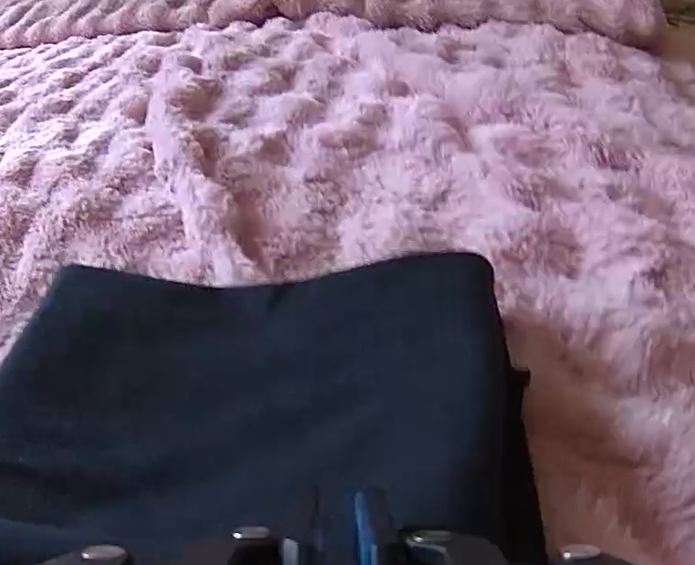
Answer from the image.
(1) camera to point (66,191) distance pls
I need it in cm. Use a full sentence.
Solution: The camera sees point (66,191) at a depth of 51.8 cm.
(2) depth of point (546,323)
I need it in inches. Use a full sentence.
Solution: The distance from the camera to point (546,323) is 11.9 in.
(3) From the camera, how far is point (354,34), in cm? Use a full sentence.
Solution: Point (354,34) sits 83.0 cm from the camera.
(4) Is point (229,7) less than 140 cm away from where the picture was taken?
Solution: Yes.
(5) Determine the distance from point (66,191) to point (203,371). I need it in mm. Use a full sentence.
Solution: A straight line from point (66,191) to point (203,371) would be 338 mm long.
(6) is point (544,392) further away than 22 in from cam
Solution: No.
